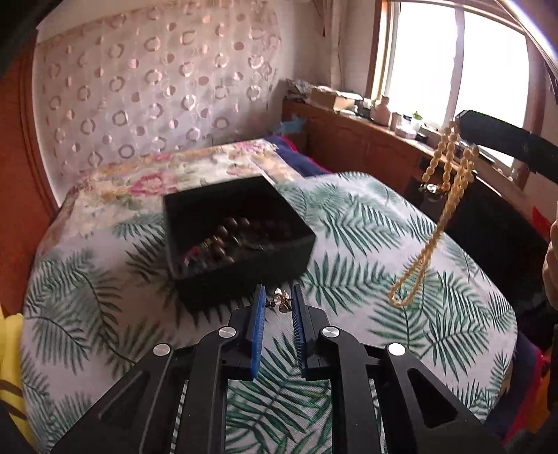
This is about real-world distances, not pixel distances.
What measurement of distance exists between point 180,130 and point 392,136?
67.71 inches

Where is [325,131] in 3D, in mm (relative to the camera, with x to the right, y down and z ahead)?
(385, -879, 1588)

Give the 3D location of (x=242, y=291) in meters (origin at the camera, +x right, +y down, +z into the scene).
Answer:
(-0.033, 0.049, 0.190)

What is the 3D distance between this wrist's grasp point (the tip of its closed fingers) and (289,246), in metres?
0.05

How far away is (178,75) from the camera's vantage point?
1.27 m

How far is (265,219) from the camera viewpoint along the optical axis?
272 mm

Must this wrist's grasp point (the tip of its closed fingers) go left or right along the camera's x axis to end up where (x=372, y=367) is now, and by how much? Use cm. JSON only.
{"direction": "right", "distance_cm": 3.4}

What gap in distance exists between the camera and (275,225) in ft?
0.76

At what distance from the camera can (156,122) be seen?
145.5 cm

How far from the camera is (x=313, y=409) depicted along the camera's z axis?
12.5cm

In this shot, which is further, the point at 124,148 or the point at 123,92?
the point at 124,148

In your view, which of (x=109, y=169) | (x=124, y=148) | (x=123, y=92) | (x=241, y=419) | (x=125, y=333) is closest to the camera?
(x=241, y=419)

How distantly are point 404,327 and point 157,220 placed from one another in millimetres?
338

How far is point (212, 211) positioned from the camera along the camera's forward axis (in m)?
0.26

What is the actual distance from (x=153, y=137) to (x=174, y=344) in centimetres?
197.1

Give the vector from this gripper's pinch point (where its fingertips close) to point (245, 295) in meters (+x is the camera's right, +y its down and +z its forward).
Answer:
(-0.031, 0.019, 0.066)

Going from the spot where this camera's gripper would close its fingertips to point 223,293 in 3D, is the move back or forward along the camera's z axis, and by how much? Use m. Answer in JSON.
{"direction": "forward", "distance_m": 0.047}

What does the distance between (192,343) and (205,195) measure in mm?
165

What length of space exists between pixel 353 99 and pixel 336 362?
75.84 inches

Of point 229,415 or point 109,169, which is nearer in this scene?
point 229,415

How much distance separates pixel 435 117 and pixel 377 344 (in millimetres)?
1813

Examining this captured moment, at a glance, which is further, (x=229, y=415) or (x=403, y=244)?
(x=403, y=244)

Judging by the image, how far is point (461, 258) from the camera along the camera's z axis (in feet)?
0.86

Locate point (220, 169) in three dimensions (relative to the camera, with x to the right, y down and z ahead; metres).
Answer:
(-0.299, -0.351, 1.033)

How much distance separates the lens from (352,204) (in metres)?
0.34

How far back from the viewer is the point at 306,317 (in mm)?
88

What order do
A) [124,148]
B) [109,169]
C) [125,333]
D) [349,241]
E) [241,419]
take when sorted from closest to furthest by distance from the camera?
1. [241,419]
2. [125,333]
3. [349,241]
4. [109,169]
5. [124,148]
